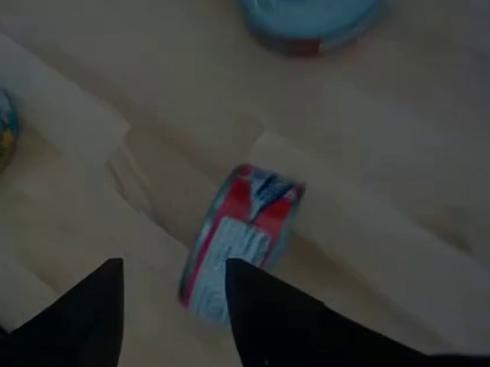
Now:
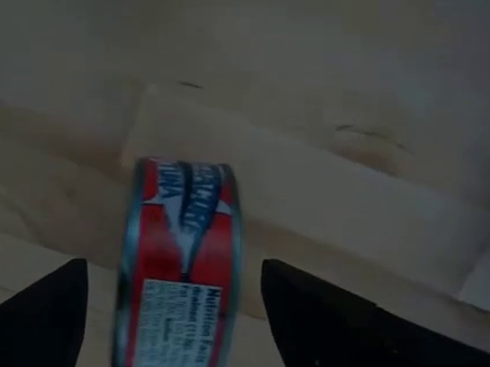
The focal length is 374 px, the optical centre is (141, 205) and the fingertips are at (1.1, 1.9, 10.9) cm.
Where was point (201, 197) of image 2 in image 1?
[275, 187]
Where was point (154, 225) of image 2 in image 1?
[240, 189]
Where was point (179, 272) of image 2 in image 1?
[247, 218]
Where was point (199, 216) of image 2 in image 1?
[270, 194]
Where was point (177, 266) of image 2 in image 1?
[247, 214]
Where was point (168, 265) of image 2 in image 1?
[242, 212]
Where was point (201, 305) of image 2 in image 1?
[255, 242]
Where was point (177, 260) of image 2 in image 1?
[248, 211]
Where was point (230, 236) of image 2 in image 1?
[286, 212]
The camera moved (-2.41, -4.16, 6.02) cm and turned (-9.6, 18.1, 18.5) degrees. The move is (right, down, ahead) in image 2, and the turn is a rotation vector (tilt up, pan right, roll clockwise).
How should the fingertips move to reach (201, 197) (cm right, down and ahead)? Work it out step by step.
Match in image 1: (275, 187)
Lens distortion: small
With the camera's turn undone = (275, 187) rotated by (9.6, -18.1, -18.5) degrees = (133, 104)
Disparity in y = 104 − 197 = -93 px
Pixels from centre = 104 − 205 = -101 px
Depth = (focal length × move down − pixels from centre × move ahead) / disparity = (374 × (-4.16) − (-101) × 6.02) / (-93) = (-1555.84 − (-608.02)) / (-93) = -947.82 / (-93) = 10.2 cm
Right of the camera = (x − centre x) × depth / focal length = (201 − 141) × 10.2 / 374 = 1.6 cm
Down from the camera = (y − centre y) × depth / focal length = (197 − 205) × 10.2 / 374 = -0.2 cm
From the fingertips = (right, down, depth) − fingertips = (1.6, -0.2, 10.2) − (1.1, 1.9, 10.9) = (0.5, -2.1, -0.7) cm
Between the fingers? no
